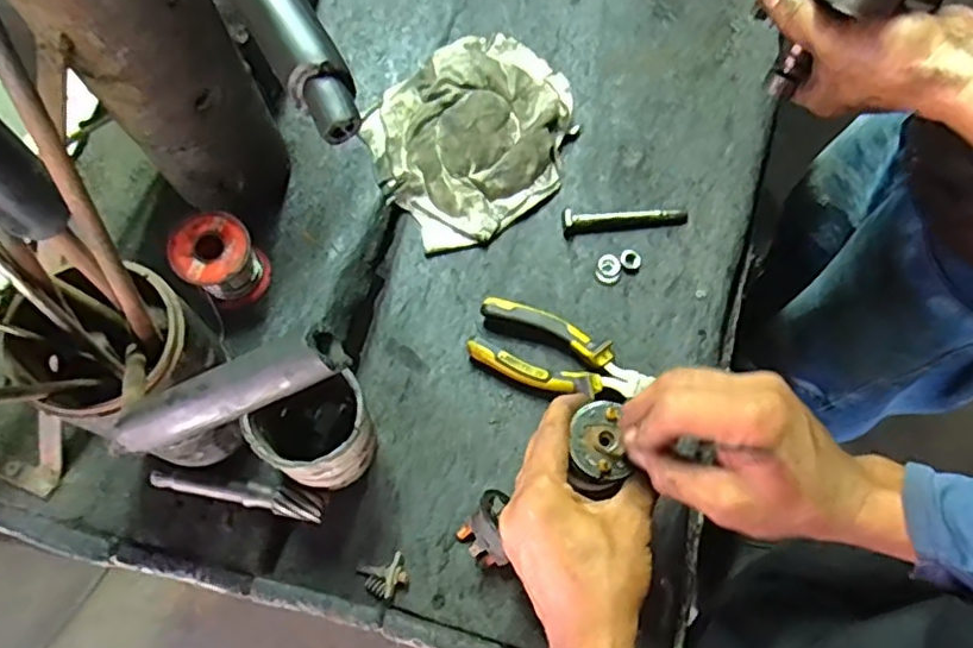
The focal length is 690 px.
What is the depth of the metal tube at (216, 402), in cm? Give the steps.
Endpoints: (112, 445), (338, 342)
True size ≈ 8.0 cm
Apparent size = √((338 - 112)² + (445 - 342)²) = 248 px
Depth = focal length · true size / apparent size = 690 · 8.0 / 248 = 22.3 cm
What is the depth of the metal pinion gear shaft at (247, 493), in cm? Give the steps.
Endpoints: (151, 471), (324, 511)
True size ≈ 12.1 cm
Apparent size = √((324 - 151)² + (511 - 471)²) = 178 px
Depth = focal length · true size / apparent size = 690 · 12.1 / 178 = 46.9 cm
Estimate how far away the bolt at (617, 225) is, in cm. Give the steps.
Endpoints: (561, 224), (685, 224)
True size ≈ 9.9 cm
Apparent size = 685 - 561 = 124 px
Depth = focal length · true size / apparent size = 690 · 9.9 / 124 = 55.1 cm
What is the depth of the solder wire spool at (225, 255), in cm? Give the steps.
Endpoints: (173, 231), (266, 293)
True size ≈ 8.1 cm
Apparent size = √((266 - 173)² + (293 - 231)²) = 112 px
Depth = focal length · true size / apparent size = 690 · 8.1 / 112 = 49.9 cm
